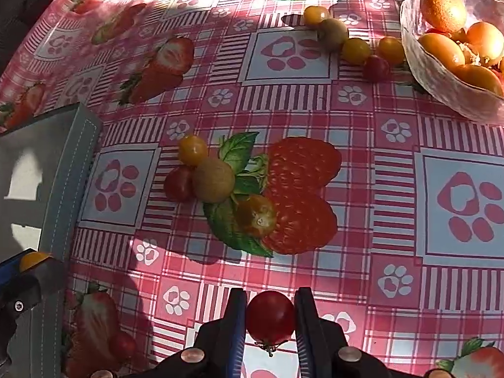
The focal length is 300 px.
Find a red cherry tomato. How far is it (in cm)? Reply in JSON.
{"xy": [269, 313], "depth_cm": 10.7}
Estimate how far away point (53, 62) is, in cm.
32.9
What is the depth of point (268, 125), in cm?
19.9
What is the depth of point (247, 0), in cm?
25.4
